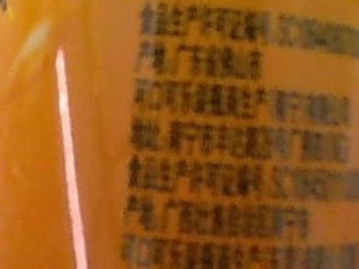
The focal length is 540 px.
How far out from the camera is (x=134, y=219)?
0.162ft

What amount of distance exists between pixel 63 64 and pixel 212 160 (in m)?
0.017

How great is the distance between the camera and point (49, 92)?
2.05 inches

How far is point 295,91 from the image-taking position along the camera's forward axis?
0.053m

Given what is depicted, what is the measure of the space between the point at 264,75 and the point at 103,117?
0.016 meters

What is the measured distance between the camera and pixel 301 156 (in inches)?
2.07

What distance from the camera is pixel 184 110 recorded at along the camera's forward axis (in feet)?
0.164

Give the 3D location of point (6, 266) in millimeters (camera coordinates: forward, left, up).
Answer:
(52, 17, -13)

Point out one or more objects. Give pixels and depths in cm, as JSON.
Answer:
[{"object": "orange label", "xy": [226, 109], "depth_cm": 5.0}]

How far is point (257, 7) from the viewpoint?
5.1 centimetres

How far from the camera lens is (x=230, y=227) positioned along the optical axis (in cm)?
5.0

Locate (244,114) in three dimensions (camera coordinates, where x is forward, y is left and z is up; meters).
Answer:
(0.051, -0.006, 0.002)

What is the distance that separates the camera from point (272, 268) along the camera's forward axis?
0.051m

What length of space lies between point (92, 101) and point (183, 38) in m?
0.010
